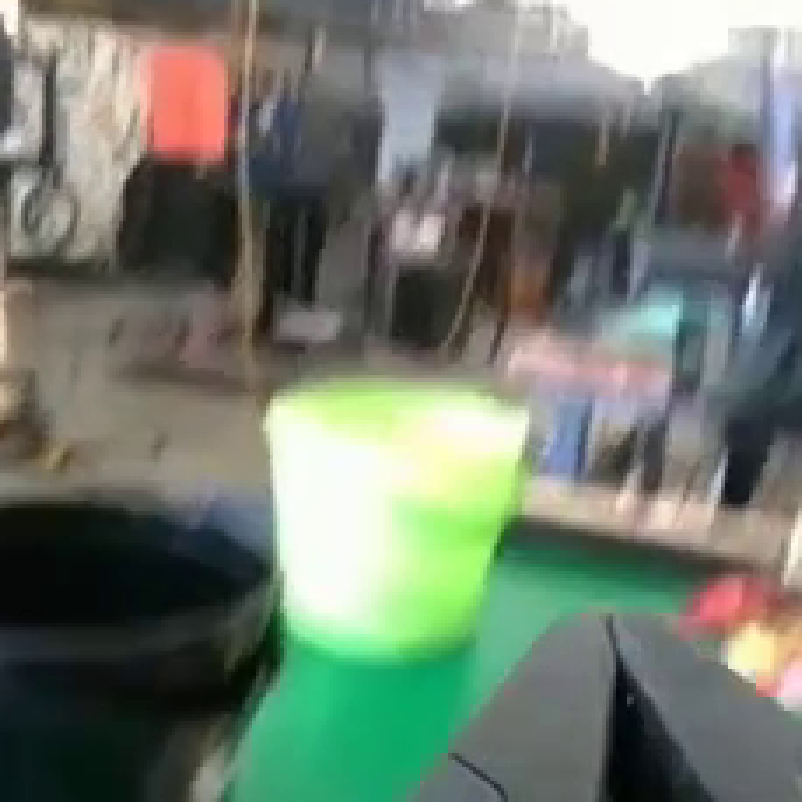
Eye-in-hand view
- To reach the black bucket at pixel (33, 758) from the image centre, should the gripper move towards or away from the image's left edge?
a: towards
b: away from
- a
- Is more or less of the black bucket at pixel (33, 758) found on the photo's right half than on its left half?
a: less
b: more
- a
